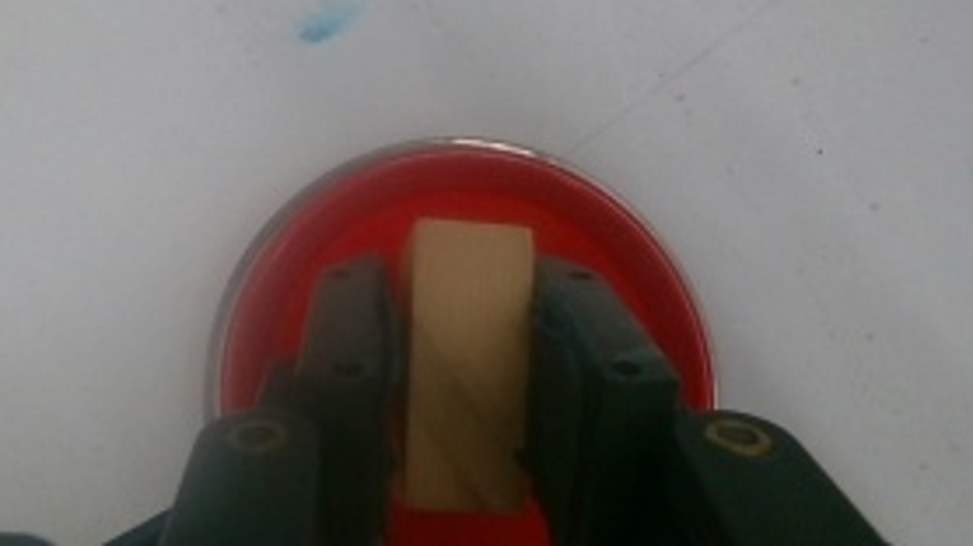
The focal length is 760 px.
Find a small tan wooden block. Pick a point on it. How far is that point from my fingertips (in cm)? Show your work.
Where the fingertips would meet: pixel (450, 341), depth ≈ 11.2 cm
Small tan wooden block: pixel (470, 260), depth ≈ 9.2 cm
Ahead = object depth - fingertip depth = 9.2 - 11.2 = -2.0 cm
Right of the fingertips ≈ 0.1 cm
Down from the fingertips ≈ -1.1 cm
Total distance = √(ahead² + right² + down²) = √((-2.0)² + 0.1² + (-1.1)²) = 2.3 cm
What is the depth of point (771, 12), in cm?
15.0
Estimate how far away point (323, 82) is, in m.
0.138
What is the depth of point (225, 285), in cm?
13.0
